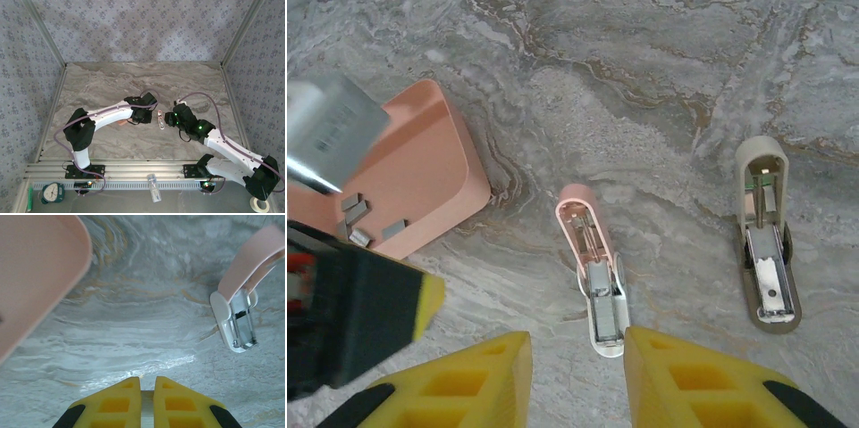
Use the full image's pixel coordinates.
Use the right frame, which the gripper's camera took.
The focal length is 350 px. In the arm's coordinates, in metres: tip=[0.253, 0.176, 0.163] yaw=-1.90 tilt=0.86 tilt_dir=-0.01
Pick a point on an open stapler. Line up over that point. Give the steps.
Open stapler: pixel (595, 267)
Going straight down, the gripper lands at: (657, 345)
Offset right in the picture ≈ -0.032 m
Offset up in the picture ≈ 0.048 m
Picture right, in the arm's axes = (cos(yaw), sin(yaw)) = (cos(-1.90), sin(-1.90)) = (-0.323, -0.946)
Picture up, in the arm's axes = (-sin(yaw), cos(yaw)) = (0.946, -0.323)
Move = offset right · picture right + offset up · picture up = -0.032 · (-0.323, -0.946) + 0.048 · (0.946, -0.323) = (0.056, 0.015) m
New position = tip + move = (0.253, 0.176) + (0.056, 0.015) = (0.309, 0.191) m
Length of the move = √(0.056² + 0.015²) = 0.058 m
Lined up before moving (within 0.02 m)? 0.058 ≥ 0.02, so no
